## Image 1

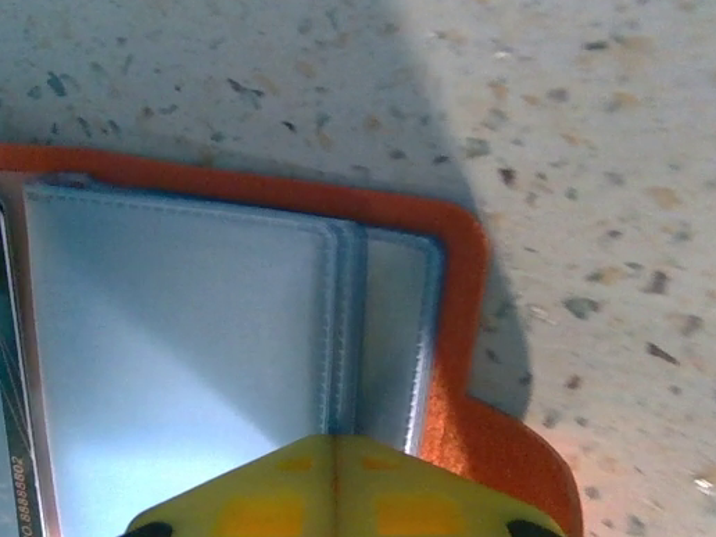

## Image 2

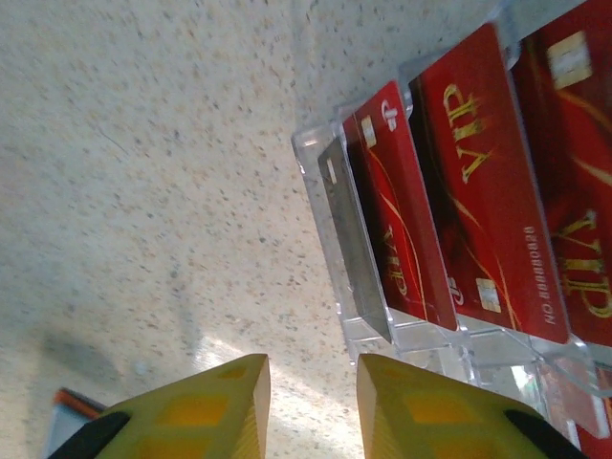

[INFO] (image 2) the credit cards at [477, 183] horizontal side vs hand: Right.
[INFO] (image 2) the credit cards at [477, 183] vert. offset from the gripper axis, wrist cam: Up: 3.6 centimeters.
